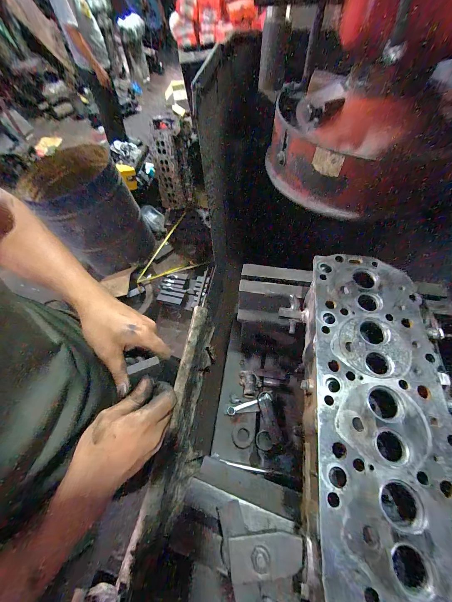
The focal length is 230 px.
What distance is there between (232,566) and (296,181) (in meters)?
0.59

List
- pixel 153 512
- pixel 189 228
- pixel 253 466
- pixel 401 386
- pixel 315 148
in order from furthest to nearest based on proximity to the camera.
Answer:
pixel 189 228, pixel 253 466, pixel 153 512, pixel 315 148, pixel 401 386

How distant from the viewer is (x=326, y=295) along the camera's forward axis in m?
0.38

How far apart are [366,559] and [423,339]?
0.893ft

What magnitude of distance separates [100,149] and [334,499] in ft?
7.53

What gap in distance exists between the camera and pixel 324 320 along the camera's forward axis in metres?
0.36

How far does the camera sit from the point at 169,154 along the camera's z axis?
65.07 inches

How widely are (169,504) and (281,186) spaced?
0.84 m

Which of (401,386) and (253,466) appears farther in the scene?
(253,466)

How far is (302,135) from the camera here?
0.43 metres

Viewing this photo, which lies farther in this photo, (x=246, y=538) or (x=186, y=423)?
(x=186, y=423)

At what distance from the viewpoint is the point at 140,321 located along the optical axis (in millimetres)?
303

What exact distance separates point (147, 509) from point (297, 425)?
0.43 metres

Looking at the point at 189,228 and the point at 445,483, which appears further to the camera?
the point at 189,228

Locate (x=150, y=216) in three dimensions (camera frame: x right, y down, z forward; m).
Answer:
(-0.662, -0.734, 2.027)

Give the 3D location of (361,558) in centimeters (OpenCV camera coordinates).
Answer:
(13.1, 24.9, 22.4)

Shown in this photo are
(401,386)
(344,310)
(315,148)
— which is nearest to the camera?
(401,386)

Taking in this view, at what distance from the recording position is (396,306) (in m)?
0.37

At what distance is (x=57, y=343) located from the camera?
0.26 metres

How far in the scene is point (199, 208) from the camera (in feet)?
6.19

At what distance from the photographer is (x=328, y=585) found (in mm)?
219

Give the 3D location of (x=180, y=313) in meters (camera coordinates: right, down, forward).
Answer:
(-0.317, 0.085, 1.604)

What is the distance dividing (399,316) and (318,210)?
0.839 ft
